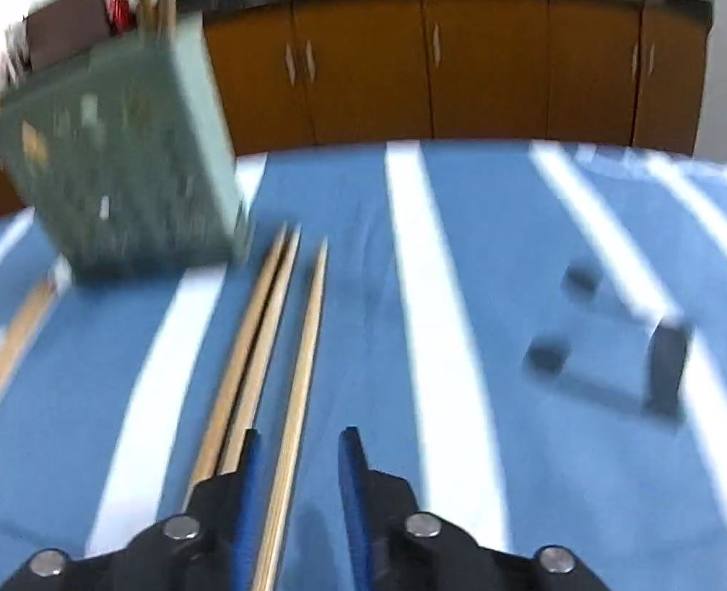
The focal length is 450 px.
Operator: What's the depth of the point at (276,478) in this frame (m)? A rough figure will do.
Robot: Looks like 0.15 m.
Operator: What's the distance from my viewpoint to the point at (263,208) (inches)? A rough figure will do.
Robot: It's roughly 12 in from the lens.
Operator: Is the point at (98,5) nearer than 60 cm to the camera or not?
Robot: no
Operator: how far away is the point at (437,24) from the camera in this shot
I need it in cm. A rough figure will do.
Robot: The camera is 115 cm from the point at (437,24).
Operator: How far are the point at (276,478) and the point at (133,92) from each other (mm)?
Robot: Roughly 191 mm.
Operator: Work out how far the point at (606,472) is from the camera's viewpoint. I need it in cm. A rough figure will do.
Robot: Estimated at 15 cm.
